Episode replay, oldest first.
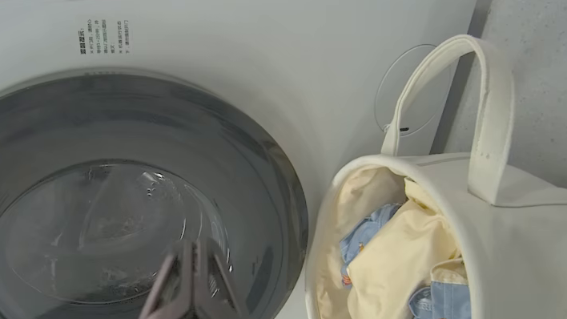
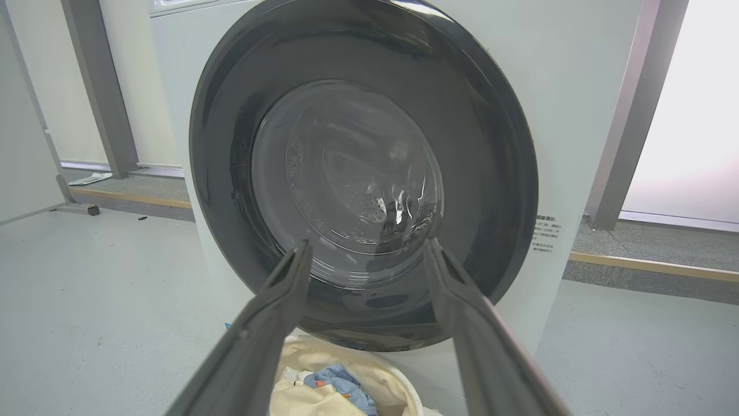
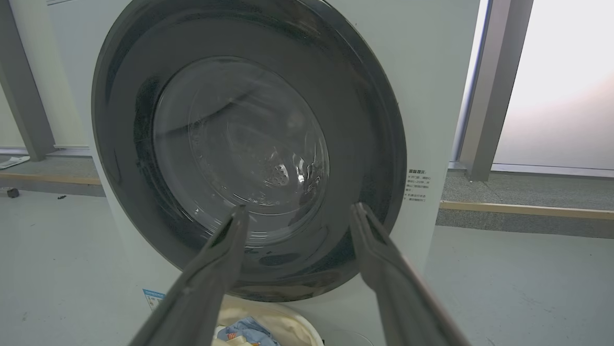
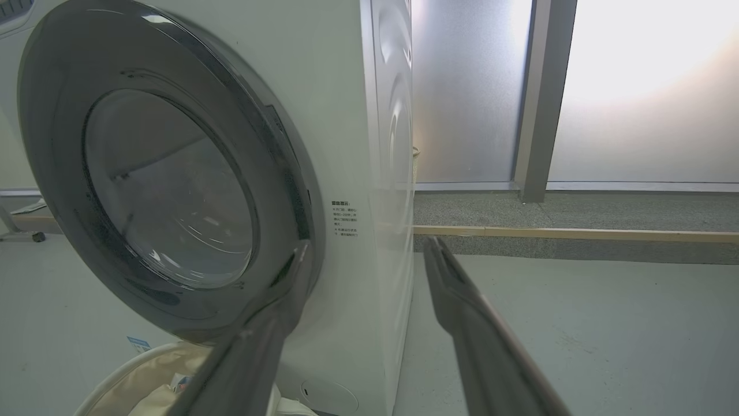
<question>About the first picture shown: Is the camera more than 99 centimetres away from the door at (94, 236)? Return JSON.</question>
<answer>{"result": false}</answer>
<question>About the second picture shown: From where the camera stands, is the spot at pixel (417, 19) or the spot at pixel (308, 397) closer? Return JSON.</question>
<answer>{"result": "spot at pixel (417, 19)"}</answer>
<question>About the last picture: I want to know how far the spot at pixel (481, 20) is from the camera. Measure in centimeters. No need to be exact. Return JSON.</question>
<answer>{"result_cm": 102}</answer>
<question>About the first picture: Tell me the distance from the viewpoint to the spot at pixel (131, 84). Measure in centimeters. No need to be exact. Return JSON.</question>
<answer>{"result_cm": 33}</answer>
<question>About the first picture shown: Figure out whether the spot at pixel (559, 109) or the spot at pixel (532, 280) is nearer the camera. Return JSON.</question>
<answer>{"result": "spot at pixel (532, 280)"}</answer>
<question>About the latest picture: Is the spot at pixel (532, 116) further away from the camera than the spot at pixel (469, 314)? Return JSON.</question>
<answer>{"result": true}</answer>
